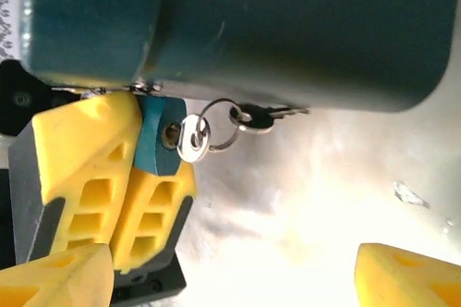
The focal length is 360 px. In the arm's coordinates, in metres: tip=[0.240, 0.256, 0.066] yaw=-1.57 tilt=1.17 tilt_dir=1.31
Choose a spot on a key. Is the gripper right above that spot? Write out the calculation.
Key: pixel (188, 137)
Spot straight below the gripper: (395, 218)
Gap right in the picture ~ -0.022 m
Gap up in the picture ~ 0.029 m
Picture right, in the arm's axes = (cos(yaw), sin(yaw)) = (cos(-1.57), sin(-1.57)) = (0.001, -1.000)
Picture up, in the arm's axes = (-sin(yaw), cos(yaw)) = (1.000, 0.001)
Move = gap right * picture right + gap up * picture up = -0.022 * (0.001, -1.000) + 0.029 * (1.000, 0.001) = (0.029, 0.022) m
Target = tip + move = (0.240, 0.256) + (0.029, 0.022) = (0.269, 0.278) m
Length of the move = sqrt(0.029**2 + 0.022**2) = 0.036 m
Lined up (within 0.02 m)? 0.036 >= 0.02, so no
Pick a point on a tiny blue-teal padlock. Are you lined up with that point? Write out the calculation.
Tiny blue-teal padlock: pixel (152, 141)
Spot straight below the gripper: (395, 218)
Gap right in the picture ~ -0.033 m
Gap up in the picture ~ 0.026 m
Picture right, in the arm's axes = (cos(yaw), sin(yaw)) = (cos(-1.57), sin(-1.57)) = (0.001, -1.000)
Picture up, in the arm's axes = (-sin(yaw), cos(yaw)) = (1.000, 0.001)
Move = gap right * picture right + gap up * picture up = -0.033 * (0.001, -1.000) + 0.026 * (1.000, 0.001) = (0.026, 0.033) m
Target = tip + move = (0.240, 0.256) + (0.026, 0.033) = (0.266, 0.289) m
Length of the move = sqrt(0.026**2 + 0.033**2) = 0.042 m
Lined up (within 0.02 m)? 0.042 >= 0.02, so no
